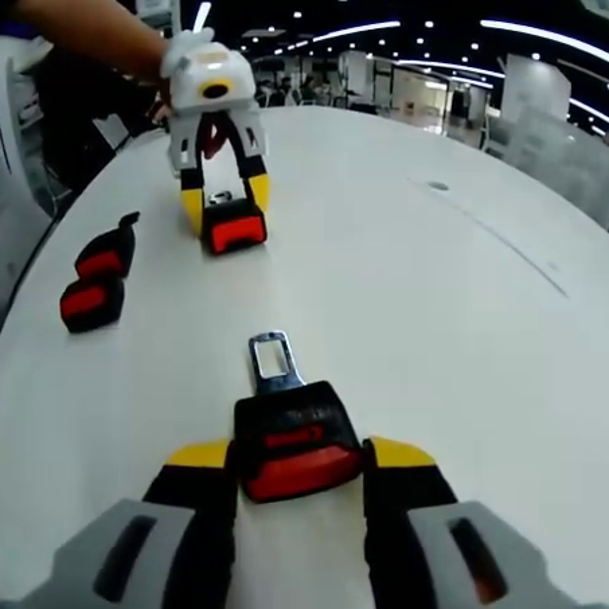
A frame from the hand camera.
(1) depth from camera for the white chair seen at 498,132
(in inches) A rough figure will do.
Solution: It's roughly 72 inches from the lens.
